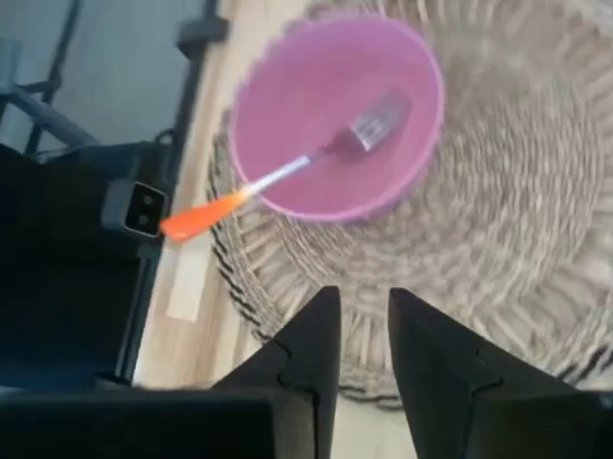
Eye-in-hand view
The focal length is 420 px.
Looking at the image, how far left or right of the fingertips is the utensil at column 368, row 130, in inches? 0.9 in to the right, approximately.
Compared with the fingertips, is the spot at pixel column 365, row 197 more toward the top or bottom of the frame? The spot at pixel column 365, row 197 is closer to the top edge than the fingertips.
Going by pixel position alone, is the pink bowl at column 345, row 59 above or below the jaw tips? The pink bowl at column 345, row 59 appears above the jaw tips in the photo.
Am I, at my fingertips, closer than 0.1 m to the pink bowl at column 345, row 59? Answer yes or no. No
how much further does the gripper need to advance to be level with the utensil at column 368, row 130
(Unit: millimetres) 239 mm in the pointing direction.
